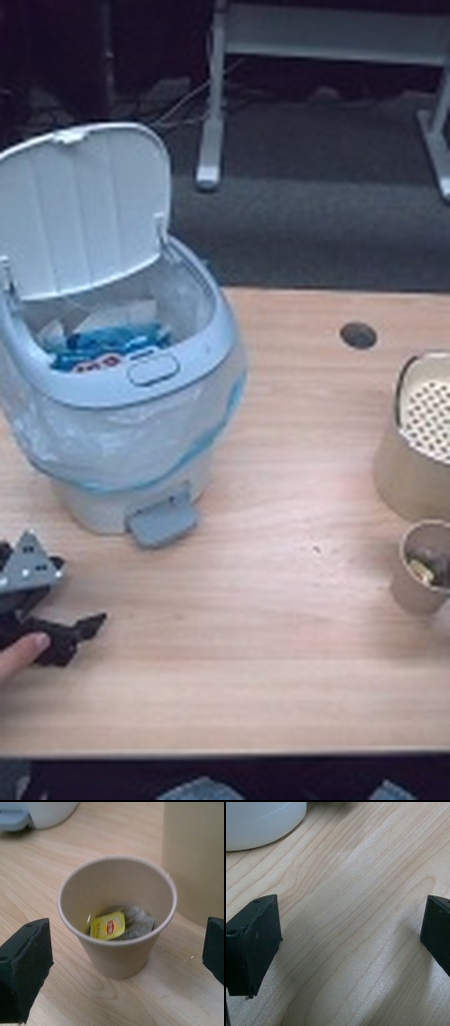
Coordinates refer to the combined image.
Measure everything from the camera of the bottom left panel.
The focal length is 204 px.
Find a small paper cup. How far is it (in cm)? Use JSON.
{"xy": [118, 928], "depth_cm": 17.1}
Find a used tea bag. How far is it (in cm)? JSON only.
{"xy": [135, 921], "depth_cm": 17.6}
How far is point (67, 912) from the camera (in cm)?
13.1
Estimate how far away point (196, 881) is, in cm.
17.3
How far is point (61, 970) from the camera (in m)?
0.185
